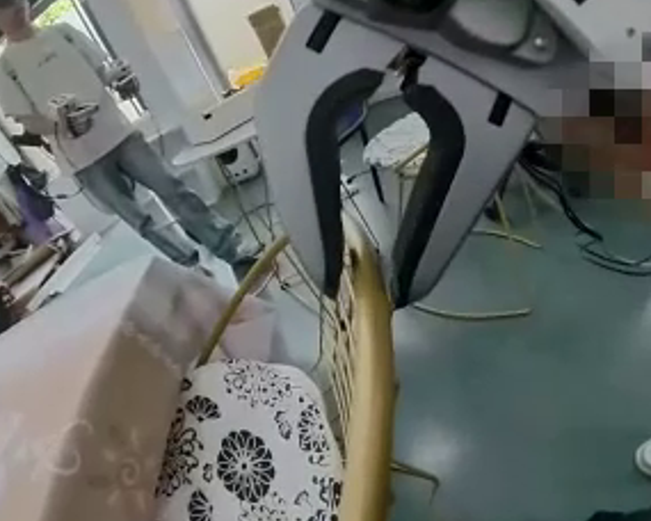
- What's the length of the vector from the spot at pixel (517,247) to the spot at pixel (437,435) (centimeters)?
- around 76.5 cm
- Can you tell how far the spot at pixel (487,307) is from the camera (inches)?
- around 39.6 in
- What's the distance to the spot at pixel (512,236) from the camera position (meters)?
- around 1.218 m
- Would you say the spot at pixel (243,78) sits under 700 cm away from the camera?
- yes
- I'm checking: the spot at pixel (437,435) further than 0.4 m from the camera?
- yes
